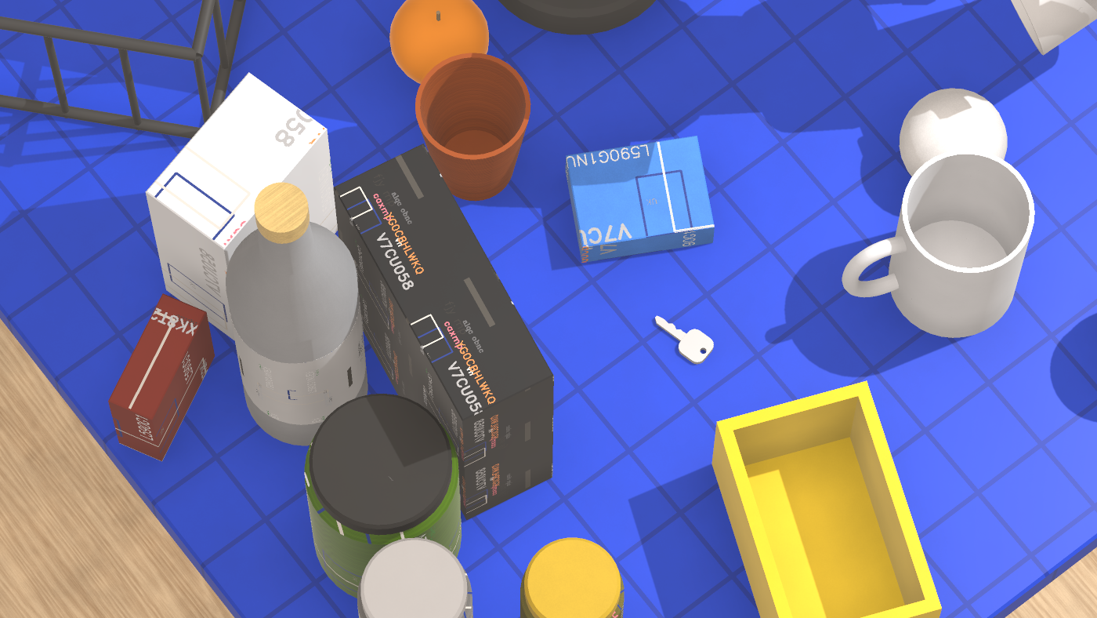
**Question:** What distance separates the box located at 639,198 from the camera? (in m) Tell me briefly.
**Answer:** Close to 2.85 m.

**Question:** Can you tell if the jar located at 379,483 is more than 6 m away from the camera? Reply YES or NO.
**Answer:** NO

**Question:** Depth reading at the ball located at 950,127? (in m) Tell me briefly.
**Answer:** Around 2.83 m.

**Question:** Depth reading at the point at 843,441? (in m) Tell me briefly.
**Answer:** 2.82 m or so.

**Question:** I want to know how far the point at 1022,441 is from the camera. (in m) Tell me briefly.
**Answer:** Looks like 2.83 m.

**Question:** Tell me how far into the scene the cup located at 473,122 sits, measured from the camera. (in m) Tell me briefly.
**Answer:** Estimated at 2.88 m.

